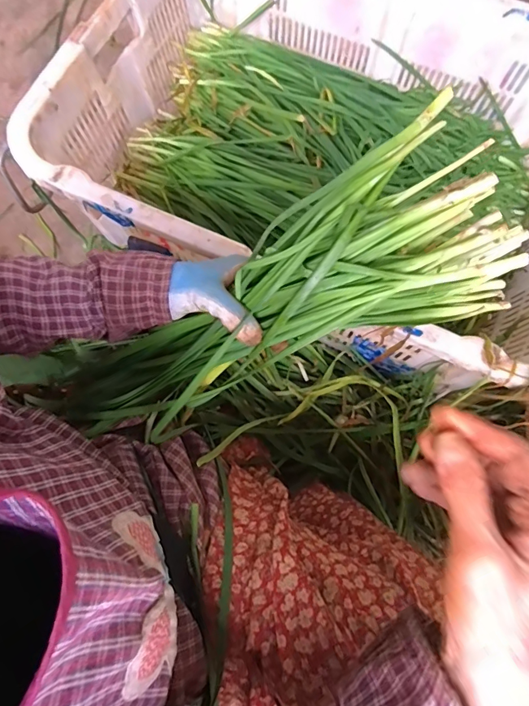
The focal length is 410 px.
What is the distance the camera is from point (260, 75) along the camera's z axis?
2.036 feet

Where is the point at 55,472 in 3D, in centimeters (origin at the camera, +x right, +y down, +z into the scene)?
(-13.3, 7.6, 26.6)

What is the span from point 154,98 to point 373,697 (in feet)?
2.507

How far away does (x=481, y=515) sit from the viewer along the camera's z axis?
0.197 m

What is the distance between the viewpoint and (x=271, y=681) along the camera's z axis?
331mm

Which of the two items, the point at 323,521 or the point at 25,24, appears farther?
the point at 25,24

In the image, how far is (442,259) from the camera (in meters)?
0.290

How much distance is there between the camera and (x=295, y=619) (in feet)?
1.081

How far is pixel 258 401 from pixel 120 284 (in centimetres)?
28.7

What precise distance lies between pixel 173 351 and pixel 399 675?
0.290 meters

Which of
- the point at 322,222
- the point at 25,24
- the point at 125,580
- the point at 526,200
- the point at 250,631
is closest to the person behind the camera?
the point at 125,580

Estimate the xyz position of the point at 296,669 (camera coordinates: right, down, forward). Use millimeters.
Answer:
(25, 243, 320)

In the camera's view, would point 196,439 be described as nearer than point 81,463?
No

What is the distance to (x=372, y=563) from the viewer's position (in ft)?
1.275

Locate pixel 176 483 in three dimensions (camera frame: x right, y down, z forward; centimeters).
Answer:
(-8.0, 11.9, 38.1)

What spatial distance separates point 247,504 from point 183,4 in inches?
28.68

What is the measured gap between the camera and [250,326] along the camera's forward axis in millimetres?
334

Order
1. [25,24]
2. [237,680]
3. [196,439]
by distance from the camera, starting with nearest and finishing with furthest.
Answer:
[237,680] < [196,439] < [25,24]

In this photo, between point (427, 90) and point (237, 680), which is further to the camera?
point (427, 90)

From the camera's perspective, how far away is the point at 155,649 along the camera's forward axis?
25.3 cm

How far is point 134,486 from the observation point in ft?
1.182

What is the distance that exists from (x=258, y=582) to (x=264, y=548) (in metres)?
0.029

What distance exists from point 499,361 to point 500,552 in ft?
0.819
